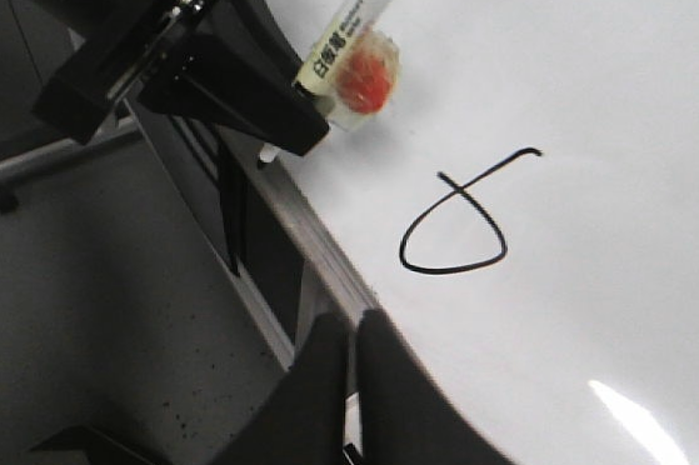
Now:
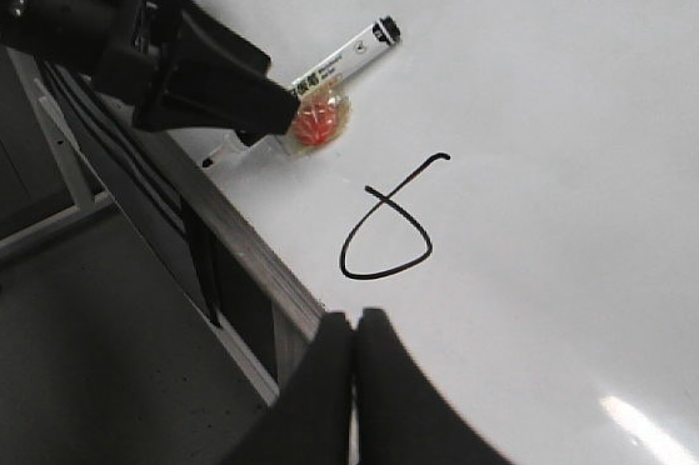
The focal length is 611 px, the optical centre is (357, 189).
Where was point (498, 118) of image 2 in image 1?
[605, 117]
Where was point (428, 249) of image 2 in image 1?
[502, 251]
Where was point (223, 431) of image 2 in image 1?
[225, 372]
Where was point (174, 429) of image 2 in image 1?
[177, 364]
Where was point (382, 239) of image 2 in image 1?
[450, 232]
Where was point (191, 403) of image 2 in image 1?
[197, 340]
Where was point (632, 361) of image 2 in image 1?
out of view
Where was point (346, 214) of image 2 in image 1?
[413, 199]
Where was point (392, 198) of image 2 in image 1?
[467, 189]
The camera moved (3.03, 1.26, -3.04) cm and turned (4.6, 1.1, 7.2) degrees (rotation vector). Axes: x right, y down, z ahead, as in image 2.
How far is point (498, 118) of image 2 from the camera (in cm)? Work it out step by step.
In image 1: (605, 117)
Lens distortion: small
With the camera's turn undone = (605, 117) rotated by (-4.6, -1.1, -7.2) degrees = (582, 137)
Disparity in x = 582 − 498 = 84 px
Pixels from centre = 582 − 357 = 225 px
Depth = (focal length × move right − pixels from centre × move ahead) / disparity = (611 × 3.03 − 225 × (-3.04)) / 84 = (1851.33 − (-684)) / 84 = 2535.33 / 84 = 30.2 cm
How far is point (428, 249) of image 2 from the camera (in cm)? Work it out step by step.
In image 1: (502, 251)
Lens distortion: small
With the camera's turn undone = (502, 251) rotated by (-4.6, -1.1, -7.2) degrees = (501, 282)
Disparity in x = 501 − 428 = 73 px
Pixels from centre = 501 − 357 = 144 px
Depth = (focal length × move right − pixels from centre × move ahead) / disparity = (611 × 3.03 − 144 × (-3.04)) / 73 = (1851.33 − (-437.76)) / 73 = 2289.09 / 73 = 31.4 cm
